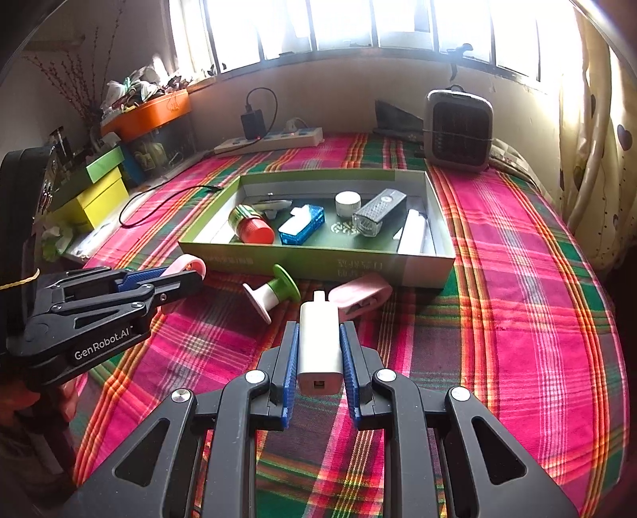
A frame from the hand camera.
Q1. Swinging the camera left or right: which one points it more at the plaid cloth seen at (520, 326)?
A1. Right

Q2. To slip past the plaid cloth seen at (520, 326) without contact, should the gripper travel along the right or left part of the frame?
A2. Left

